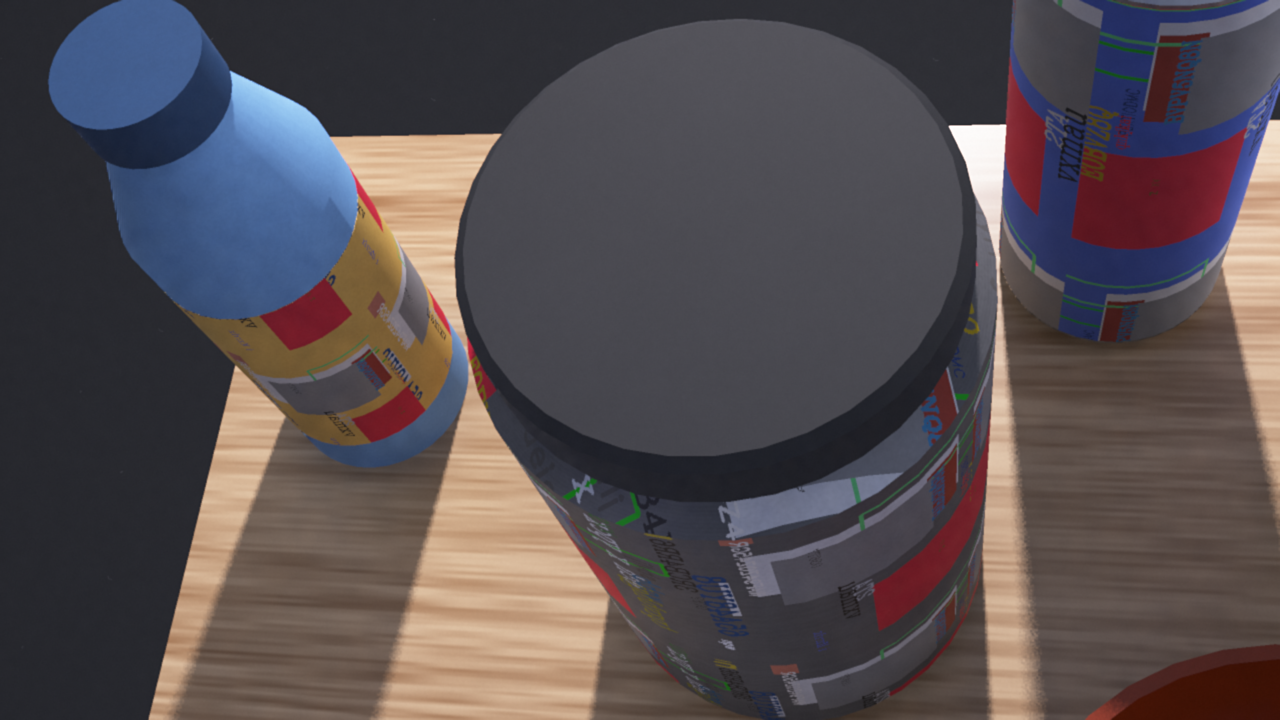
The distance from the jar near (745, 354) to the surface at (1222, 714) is 15 cm.
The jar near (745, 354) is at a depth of 21 cm.
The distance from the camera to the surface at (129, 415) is 132 cm.
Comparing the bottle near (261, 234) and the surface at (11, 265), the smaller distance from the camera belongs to the bottle near (261, 234).
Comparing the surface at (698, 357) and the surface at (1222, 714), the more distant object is the surface at (1222, 714).
